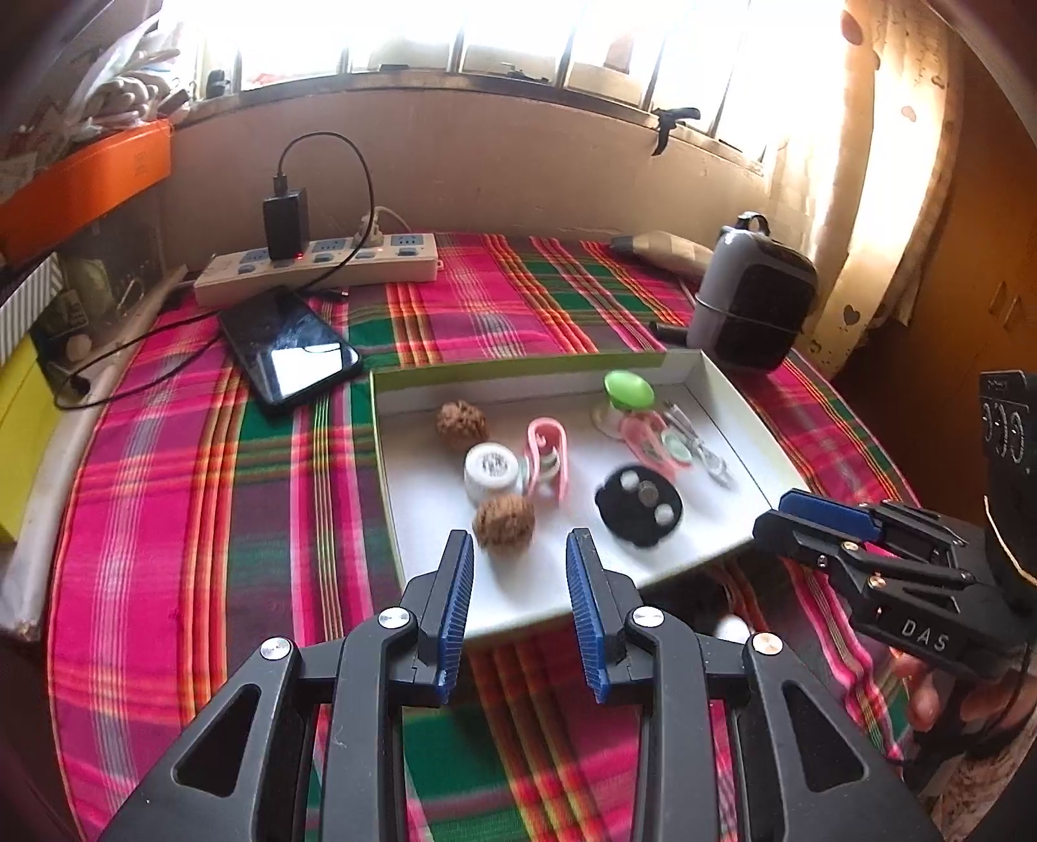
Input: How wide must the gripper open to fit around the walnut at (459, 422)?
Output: 2.6 centimetres.
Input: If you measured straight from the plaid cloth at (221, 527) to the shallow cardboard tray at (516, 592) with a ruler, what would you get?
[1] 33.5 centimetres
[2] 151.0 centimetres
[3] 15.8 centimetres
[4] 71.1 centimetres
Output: [3]
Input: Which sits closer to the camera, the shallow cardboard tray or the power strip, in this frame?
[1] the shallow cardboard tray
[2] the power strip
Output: [1]
